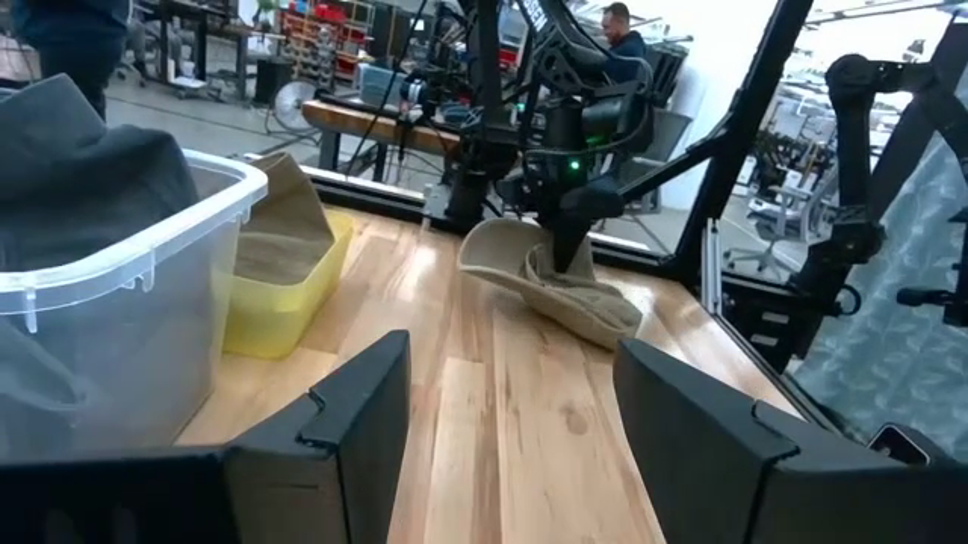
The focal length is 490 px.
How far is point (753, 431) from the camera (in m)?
0.066
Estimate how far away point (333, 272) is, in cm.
49.2
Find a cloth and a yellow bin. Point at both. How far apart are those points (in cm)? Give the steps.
Cloth: pixel (505, 248), depth ~ 67.2 cm
Yellow bin: pixel (274, 309), depth ~ 37.8 cm
Gap across the image ~ 20.1 cm
Depth gap = 67.2 - 37.8 = 29.4 cm
Straight-line distance = sqrt(gap across the image**2 + depth gap**2) = sqrt(20.1**2 + 29.4**2) = 35.6 cm
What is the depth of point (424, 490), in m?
0.305
